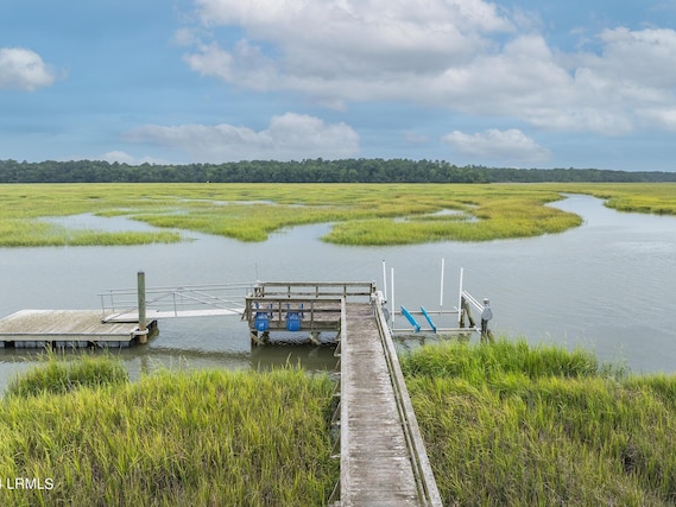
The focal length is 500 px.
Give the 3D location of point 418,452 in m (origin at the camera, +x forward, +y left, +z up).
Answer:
(6.11, -0.99, -2.44)

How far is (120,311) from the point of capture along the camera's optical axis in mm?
15782

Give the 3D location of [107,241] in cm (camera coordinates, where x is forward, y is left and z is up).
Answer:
(2992, 1378, 70)

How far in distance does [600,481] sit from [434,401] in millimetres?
3017

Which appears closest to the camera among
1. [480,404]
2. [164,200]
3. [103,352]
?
[480,404]

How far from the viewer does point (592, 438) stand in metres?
7.59

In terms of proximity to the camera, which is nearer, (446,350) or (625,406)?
(625,406)

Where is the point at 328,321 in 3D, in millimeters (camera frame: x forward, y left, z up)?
(14367, 271, -1949)

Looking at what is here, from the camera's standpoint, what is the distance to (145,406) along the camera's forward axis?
27.2 feet

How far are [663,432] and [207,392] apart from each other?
292 inches

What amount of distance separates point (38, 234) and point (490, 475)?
33.1 m

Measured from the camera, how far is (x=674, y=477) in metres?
6.63

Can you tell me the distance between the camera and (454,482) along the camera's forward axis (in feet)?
21.4

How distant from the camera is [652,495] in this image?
624 centimetres

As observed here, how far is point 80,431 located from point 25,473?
0.99m

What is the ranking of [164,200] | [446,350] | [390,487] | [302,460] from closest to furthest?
[390,487] → [302,460] → [446,350] → [164,200]

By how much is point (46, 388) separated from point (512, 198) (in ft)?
200

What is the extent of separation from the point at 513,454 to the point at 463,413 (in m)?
1.42

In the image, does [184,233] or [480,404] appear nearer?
[480,404]

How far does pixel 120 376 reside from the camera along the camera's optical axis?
1091 centimetres

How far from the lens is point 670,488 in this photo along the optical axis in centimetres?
651

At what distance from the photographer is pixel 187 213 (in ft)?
152

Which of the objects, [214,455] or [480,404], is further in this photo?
[480,404]
